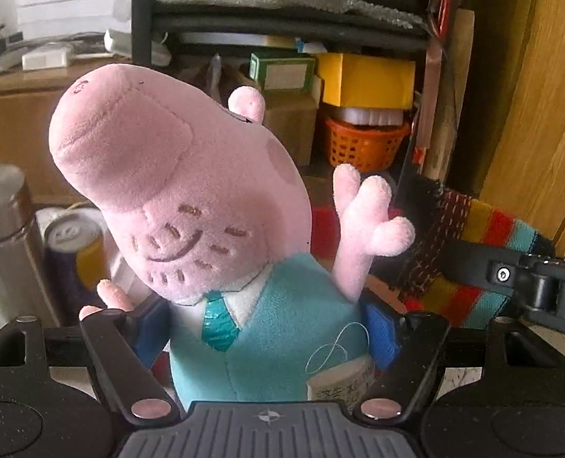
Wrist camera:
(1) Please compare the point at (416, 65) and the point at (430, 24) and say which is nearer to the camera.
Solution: the point at (430, 24)
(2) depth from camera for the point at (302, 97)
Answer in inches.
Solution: around 32.0 inches
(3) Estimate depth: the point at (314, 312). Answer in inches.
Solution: around 4.4 inches
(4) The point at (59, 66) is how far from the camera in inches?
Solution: around 25.1 inches
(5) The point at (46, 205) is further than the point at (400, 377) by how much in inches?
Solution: around 25.8 inches
